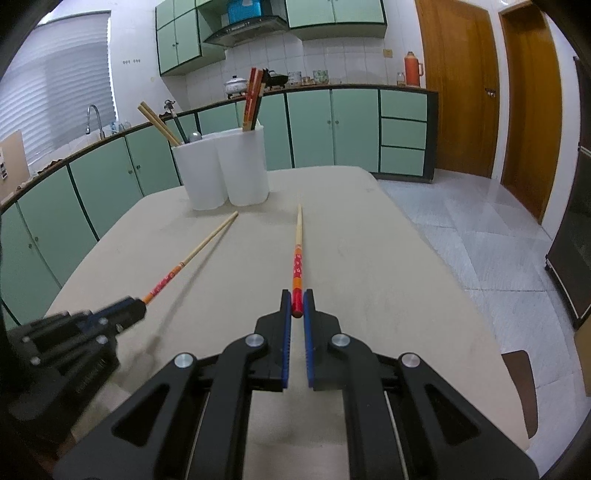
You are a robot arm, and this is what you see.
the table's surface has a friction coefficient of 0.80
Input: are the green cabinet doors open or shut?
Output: the green cabinet doors are shut.
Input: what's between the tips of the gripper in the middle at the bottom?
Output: the red end of a chopstick is between its tips.
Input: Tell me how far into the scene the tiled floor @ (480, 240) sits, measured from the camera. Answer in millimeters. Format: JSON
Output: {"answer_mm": 976}
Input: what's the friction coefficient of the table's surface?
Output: 0.80
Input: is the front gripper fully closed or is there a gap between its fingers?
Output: it's nearly closed, with a small gap between the fingers.
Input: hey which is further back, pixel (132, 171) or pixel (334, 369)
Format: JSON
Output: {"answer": "pixel (132, 171)"}
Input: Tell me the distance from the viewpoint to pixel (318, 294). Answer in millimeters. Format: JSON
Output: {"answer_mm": 199}
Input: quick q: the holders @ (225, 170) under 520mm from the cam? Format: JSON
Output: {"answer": true}
